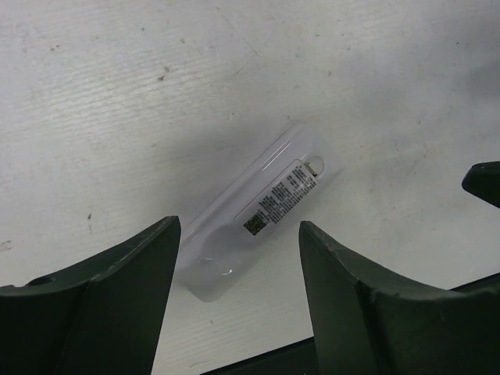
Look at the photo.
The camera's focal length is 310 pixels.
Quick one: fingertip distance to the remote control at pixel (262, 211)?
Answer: approximately 4.4cm
